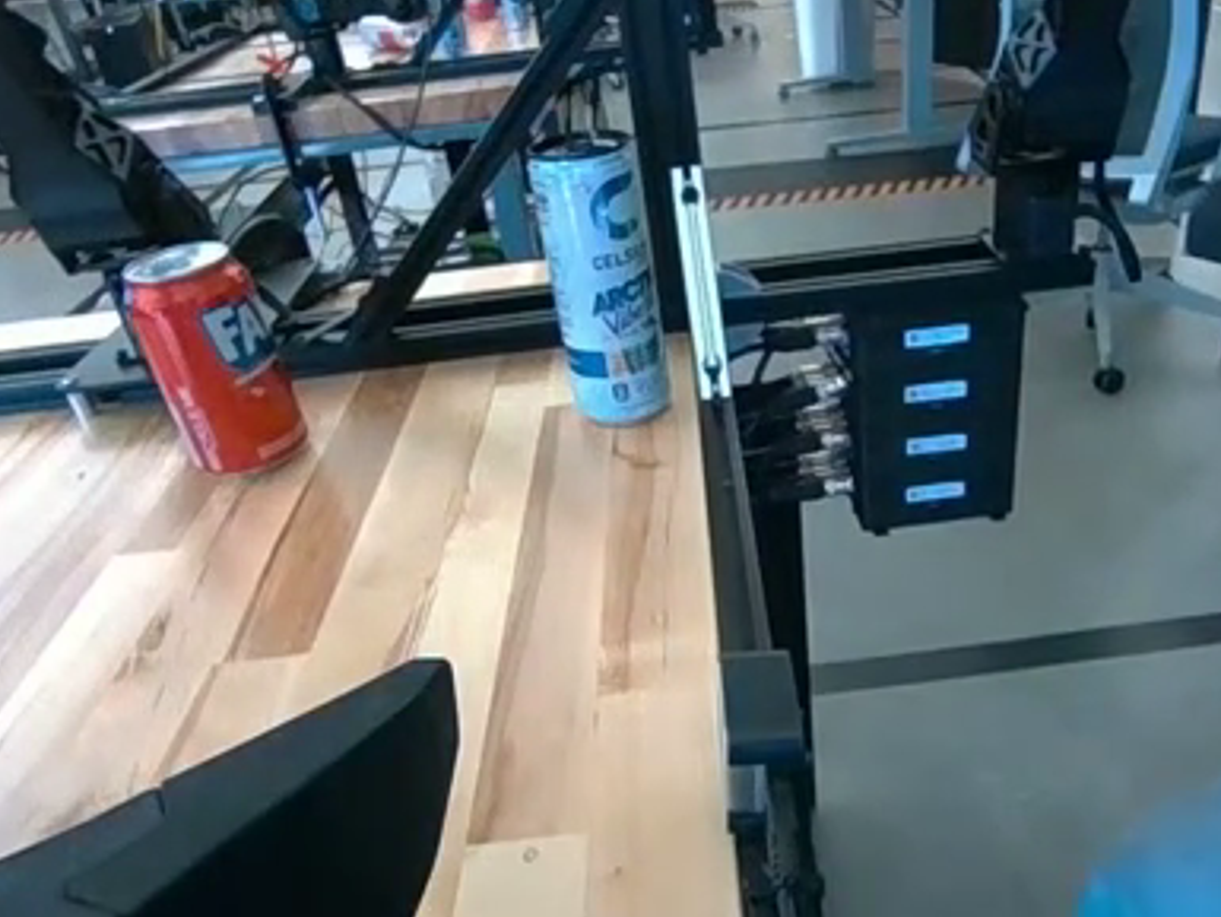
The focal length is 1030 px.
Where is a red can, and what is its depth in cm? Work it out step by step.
Location: (195, 306)
Opposite edges: (170, 249), (256, 471)
Size in the image = √((256 − 170)² + (471 − 249)²) = 238 px
Real size ≈ 12.9 cm
Distance from the camera = focal length × real size / size in the image = 1030 × 12.9 / 238 = 55.8 cm
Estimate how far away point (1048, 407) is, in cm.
238.8
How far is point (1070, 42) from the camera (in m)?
0.629
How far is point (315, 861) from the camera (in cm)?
7.8
